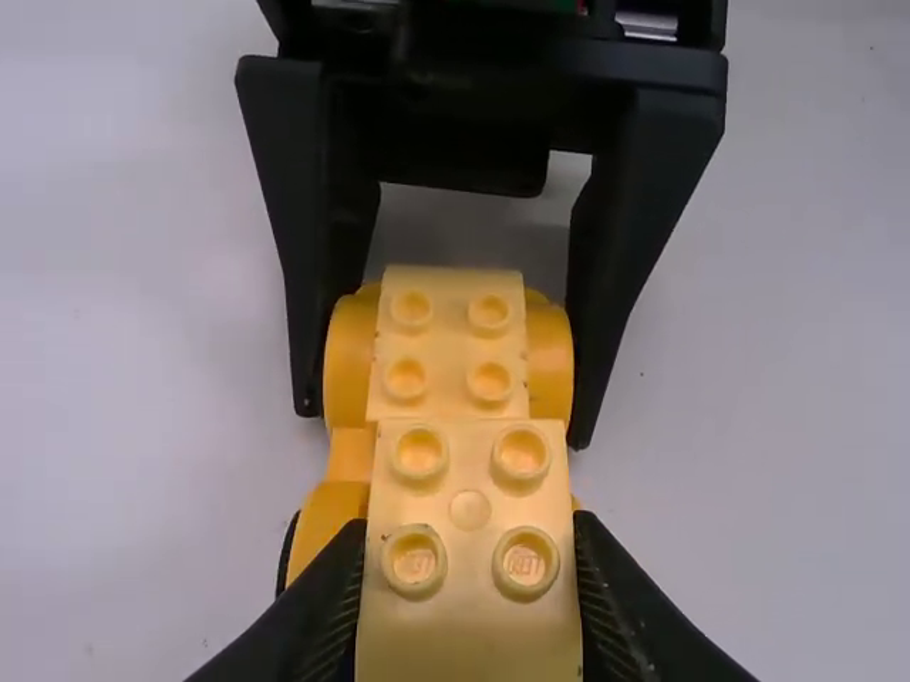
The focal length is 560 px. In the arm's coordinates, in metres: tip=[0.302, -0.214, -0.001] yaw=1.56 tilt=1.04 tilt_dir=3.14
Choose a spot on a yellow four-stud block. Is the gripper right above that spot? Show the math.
Yellow four-stud block: pixel (468, 498)
Going straight down, the gripper lands at: (470, 547)
Gap right in the picture ≈ 0.000 m
Gap up in the picture ≈ 0.005 m
Picture right, in the arm's axes = (cos(yaw), sin(yaw)) = (cos(1.56), sin(1.56)) = (0.011, 1.000)
Picture up, in the arm's axes = (-sin(yaw), cos(yaw)) = (-1.000, 0.011)
Move = gap right * picture right + gap up * picture up = 0.000 * (0.011, 1.000) + 0.005 * (-1.000, 0.011) = (-0.005, 0.000) m
New position = tip + move = (0.302, -0.214) + (-0.005, 0.000) = (0.297, -0.214) m
Length of the move = sqrt((-0.005)^2 + 0.000^2) = 0.005 m
Lined up (within 0.02 m)? 0.005 < 0.02, so yes
